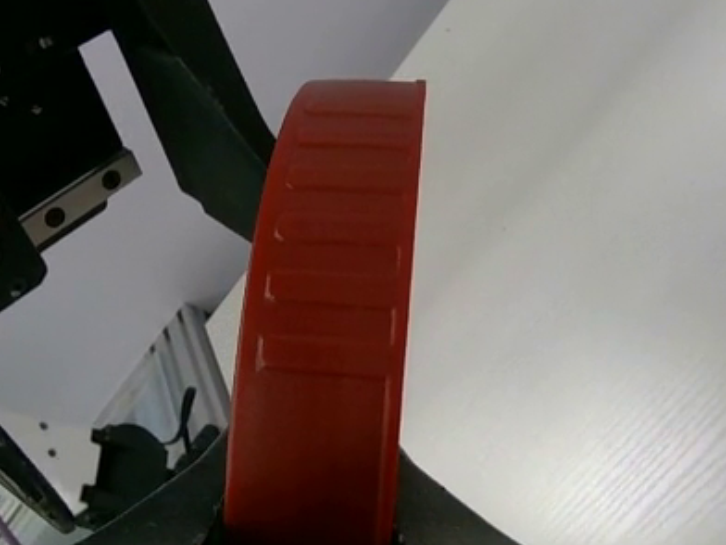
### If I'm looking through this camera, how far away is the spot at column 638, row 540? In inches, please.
14.9 inches

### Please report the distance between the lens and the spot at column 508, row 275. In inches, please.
20.6 inches

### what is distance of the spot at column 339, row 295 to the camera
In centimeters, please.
8.7 centimeters

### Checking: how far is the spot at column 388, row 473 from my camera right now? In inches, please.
3.2 inches

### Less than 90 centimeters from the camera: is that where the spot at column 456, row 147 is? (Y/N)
Y

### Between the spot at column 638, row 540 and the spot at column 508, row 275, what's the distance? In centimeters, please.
20.3 centimeters

